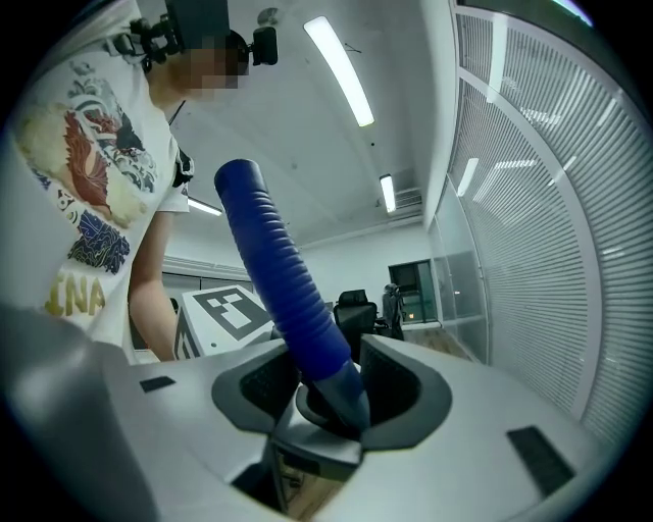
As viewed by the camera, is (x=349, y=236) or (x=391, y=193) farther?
(x=349, y=236)

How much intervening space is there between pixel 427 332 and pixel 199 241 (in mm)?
6193

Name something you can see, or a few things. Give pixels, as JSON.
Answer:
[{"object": "ribbed handle", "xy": [281, 276]}]

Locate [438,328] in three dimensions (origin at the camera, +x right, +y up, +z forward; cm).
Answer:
(280.1, -173.1, 332.8)

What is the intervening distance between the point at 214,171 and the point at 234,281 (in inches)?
126.07

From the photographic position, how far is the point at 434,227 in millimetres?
2959

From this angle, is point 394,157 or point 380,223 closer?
point 394,157

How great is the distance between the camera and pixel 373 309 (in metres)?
1.620

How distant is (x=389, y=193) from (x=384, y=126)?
47.95 inches

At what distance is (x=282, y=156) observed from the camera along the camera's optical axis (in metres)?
2.477

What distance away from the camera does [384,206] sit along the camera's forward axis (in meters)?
4.241

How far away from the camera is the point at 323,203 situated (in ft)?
13.189

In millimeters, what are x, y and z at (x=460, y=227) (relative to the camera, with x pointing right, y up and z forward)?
(1695, 443, 1625)

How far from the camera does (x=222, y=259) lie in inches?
151.45

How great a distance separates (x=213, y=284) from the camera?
3802mm

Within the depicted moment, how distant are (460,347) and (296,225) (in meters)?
5.160

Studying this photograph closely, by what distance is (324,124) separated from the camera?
79.28 inches
